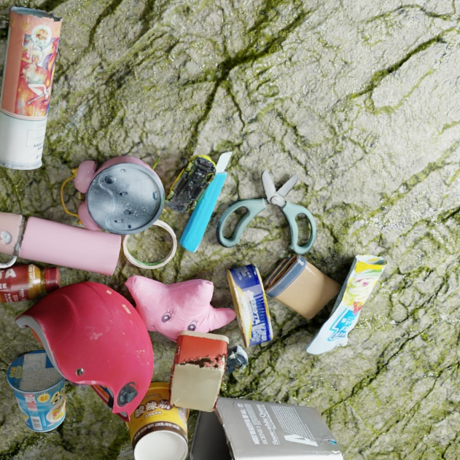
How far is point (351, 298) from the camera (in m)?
1.134
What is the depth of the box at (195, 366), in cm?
110.2
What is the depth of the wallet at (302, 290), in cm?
114.2
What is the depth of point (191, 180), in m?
1.026
